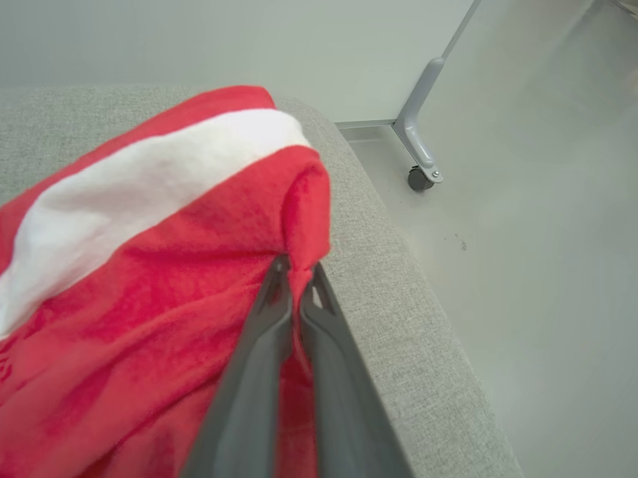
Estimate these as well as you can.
What distance separates the spot at pixel <369, 206> from the camera?
Answer: 26.3 cm
From the camera, how far is the spot at pixel <367, 66>?
Answer: 66.1 cm
Please determine how far apart the spot at pixel <129, 111> and the spot at pixel <369, 206> are.
Answer: 20.0 cm
How far is the caster at <420, 179> from where the picture was taken?
Answer: 86.0 cm
Which sits closer to the camera, the spot at pixel <341, 102> or the spot at pixel <129, 111>, in this frame?
Answer: the spot at pixel <129, 111>
Is the spot at pixel <597, 260> nearer to the point the photo was taken from than the spot at pixel <346, 57>? True or false?
Answer: false
